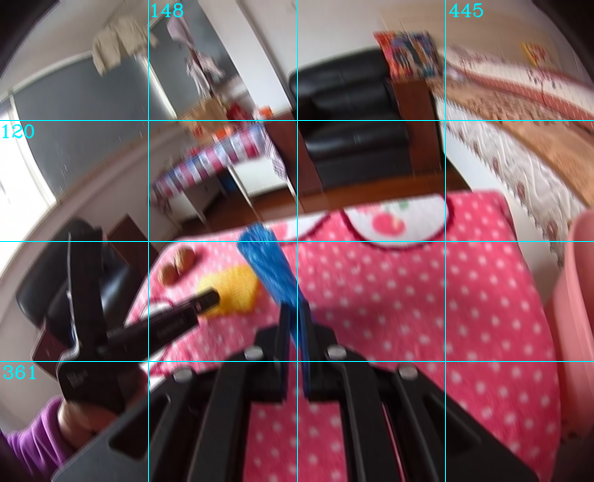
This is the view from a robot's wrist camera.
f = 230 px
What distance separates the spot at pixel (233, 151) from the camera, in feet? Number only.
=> 4.4
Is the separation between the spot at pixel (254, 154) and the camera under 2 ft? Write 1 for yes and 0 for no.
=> 0
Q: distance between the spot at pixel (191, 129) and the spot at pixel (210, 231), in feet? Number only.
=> 2.9
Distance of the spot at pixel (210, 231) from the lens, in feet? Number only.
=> 5.4
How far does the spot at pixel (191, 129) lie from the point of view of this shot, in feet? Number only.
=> 5.0
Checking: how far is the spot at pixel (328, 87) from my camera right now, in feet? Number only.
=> 4.3
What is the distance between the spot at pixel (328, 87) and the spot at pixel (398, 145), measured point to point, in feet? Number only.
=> 2.4
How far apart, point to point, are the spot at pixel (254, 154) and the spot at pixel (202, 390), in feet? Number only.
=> 4.7
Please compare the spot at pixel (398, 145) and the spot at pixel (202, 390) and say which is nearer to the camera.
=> spot at pixel (202, 390)
